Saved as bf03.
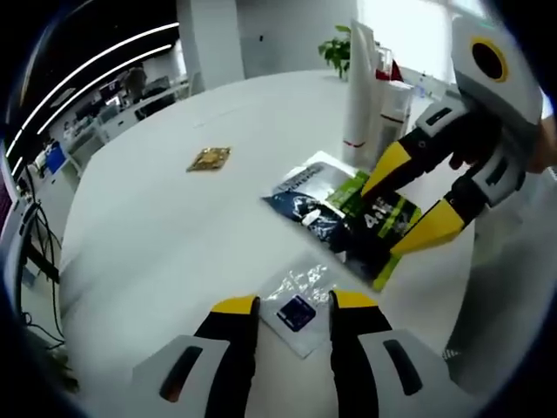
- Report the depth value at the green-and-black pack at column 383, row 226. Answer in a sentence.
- The distance from the camera to the green-and-black pack at column 383, row 226 is 16.3 cm.
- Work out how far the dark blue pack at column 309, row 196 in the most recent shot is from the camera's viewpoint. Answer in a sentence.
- The distance between the camera and the dark blue pack at column 309, row 196 in the most recent shot comes out to 19.7 cm.
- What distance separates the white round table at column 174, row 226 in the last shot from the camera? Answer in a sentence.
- The range from the camera to the white round table at column 174, row 226 in the last shot is 18.6 cm.
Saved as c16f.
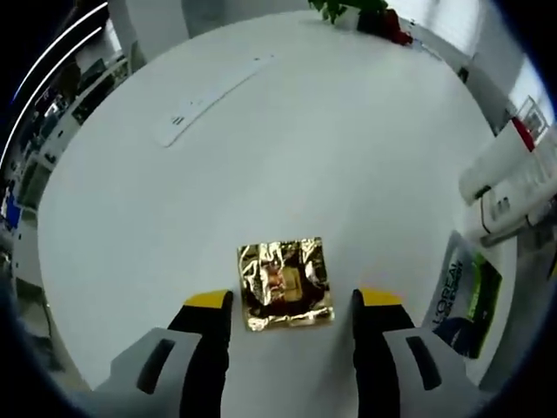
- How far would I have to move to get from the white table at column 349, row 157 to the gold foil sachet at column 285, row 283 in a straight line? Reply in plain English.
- Straight-line distance, the white table at column 349, row 157 to the gold foil sachet at column 285, row 283: 12.7 cm.
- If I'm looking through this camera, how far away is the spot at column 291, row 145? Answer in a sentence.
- The distance between the lens and the spot at column 291, row 145 is 17.2 cm.
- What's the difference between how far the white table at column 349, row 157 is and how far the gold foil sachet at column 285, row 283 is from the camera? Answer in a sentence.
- The difference in camera distance, the white table at column 349, row 157 minus the gold foil sachet at column 285, row 283, is 4.2 cm.
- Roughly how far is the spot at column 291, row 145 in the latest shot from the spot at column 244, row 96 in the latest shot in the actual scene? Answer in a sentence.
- The Euclidean distance from the spot at column 291, row 145 in the latest shot to the spot at column 244, row 96 in the latest shot measures 11.4 cm.
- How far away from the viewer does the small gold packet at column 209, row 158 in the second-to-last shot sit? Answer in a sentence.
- Looking through the camera, the small gold packet at column 209, row 158 in the second-to-last shot is about 27.6 cm away.
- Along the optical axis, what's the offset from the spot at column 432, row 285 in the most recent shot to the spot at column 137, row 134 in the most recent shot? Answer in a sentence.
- The additional distance from the camera to the spot at column 137, row 134 in the most recent shot, beyond the spot at column 432, row 285 in the most recent shot, is 8.7 cm.
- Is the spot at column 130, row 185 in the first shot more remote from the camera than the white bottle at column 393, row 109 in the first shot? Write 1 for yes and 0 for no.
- 1
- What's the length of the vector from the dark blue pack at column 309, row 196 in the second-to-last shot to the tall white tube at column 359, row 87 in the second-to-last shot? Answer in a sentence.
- Taking depth into account, the dark blue pack at column 309, row 196 in the second-to-last shot and the tall white tube at column 359, row 87 in the second-to-last shot are 13.7 cm apart.
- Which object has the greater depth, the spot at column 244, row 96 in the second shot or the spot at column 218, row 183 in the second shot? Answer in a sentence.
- Between the spot at column 244, row 96 in the second shot and the spot at column 218, row 183 in the second shot, the one lying at greater depth is the spot at column 244, row 96 in the second shot.
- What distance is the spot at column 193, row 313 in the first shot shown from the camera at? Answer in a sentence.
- In camera coordinates, the spot at column 193, row 313 in the first shot shown has a depth of 12.2 cm.
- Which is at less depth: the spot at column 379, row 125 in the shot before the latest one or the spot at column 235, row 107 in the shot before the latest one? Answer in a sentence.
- Of the spot at column 379, row 125 in the shot before the latest one and the spot at column 235, row 107 in the shot before the latest one, the shallower in depth is the spot at column 379, row 125 in the shot before the latest one.
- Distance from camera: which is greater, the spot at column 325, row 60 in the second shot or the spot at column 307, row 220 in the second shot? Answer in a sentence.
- Of the pair the spot at column 325, row 60 in the second shot and the spot at column 307, row 220 in the second shot, the one farther out is the spot at column 325, row 60 in the second shot.
